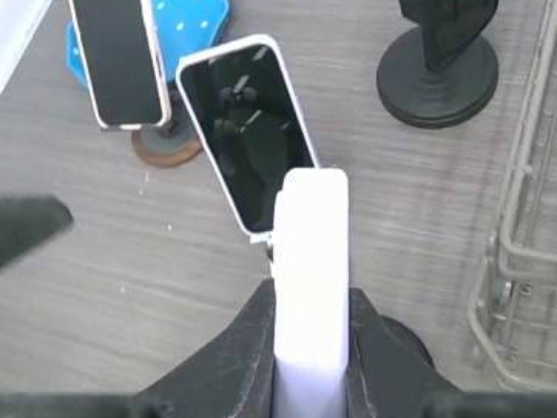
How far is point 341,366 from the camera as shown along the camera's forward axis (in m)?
0.094

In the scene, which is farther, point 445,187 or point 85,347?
point 85,347

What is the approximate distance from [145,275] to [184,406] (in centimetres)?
51.0

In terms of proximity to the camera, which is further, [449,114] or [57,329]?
[57,329]

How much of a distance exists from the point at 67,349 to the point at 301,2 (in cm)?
42.3

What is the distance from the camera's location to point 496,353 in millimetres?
304

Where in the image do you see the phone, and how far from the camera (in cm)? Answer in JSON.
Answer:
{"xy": [313, 266], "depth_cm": 10.0}

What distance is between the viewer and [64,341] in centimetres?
56.9

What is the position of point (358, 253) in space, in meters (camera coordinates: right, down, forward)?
(0.069, 0.038, 0.513)

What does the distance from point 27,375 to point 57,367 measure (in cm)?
3.2

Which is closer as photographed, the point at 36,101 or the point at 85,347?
the point at 85,347

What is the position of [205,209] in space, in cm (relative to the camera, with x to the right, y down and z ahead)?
(-6.8, 0.0, 58.1)

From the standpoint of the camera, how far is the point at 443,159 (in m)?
0.525

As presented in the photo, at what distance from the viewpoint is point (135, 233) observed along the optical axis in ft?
1.952

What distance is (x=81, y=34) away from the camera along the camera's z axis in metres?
0.550

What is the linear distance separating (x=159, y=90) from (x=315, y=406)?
48.1 cm

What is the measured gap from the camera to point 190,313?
0.540m

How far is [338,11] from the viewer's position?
0.633 metres
